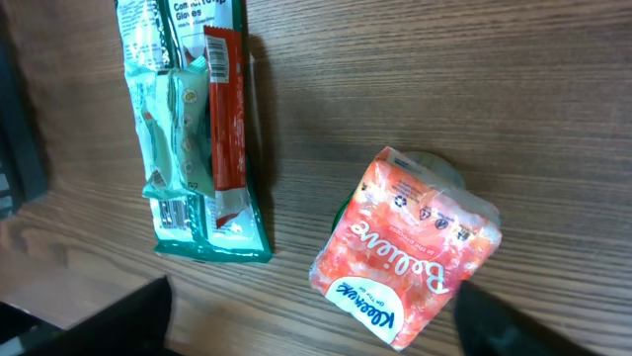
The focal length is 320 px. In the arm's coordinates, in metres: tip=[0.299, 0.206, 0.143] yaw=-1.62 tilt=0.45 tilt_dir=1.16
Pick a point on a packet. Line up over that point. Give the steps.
Packet: pixel (416, 236)
Spot straight below the gripper: (356, 235)
Gap right in the image ≈ 0.023 m
Gap up in the image ≈ 0.005 m
Image right, in the arm's axes = (cos(yaw), sin(yaw)) = (cos(-1.62), sin(-1.62)) = (-0.049, -0.999)
Image up, in the arm's axes = (-sin(yaw), cos(yaw)) = (0.999, -0.049)
Move = gap right × image right + gap up × image up = 0.023 × (-0.049, -0.999) + 0.005 × (0.999, -0.049) = (0.004, -0.023) m
Goal = tip + move = (0.299, 0.206) + (0.004, -0.023) = (0.303, 0.183) m
Distance to move = √(0.004² + (-0.023)²) = 0.023 m
Lined up to begin with (within 0.02 m)? 0.023 ≥ 0.02, so no
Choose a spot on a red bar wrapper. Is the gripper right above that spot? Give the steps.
Red bar wrapper: pixel (222, 39)
Spot straight below the gripper: (356, 235)
Gap right in the image ≈ -0.133 m
Gap up in the image ≈ 0.094 m
Image right, in the arm's axes = (cos(yaw), sin(yaw)) = (cos(-1.62), sin(-1.62)) = (-0.049, -0.999)
Image up, in the arm's axes = (-sin(yaw), cos(yaw)) = (0.999, -0.049)
Move = gap right × image right + gap up × image up = -0.133 × (-0.049, -0.999) + 0.094 × (0.999, -0.049) = (0.100, 0.128) m
Goal = tip + move = (0.299, 0.206) + (0.100, 0.128) = (0.399, 0.334) m
Distance to move = √(0.100² + 0.128²) = 0.162 m
Lined up (within 0.02 m)? 0.162 ≥ 0.02, so no
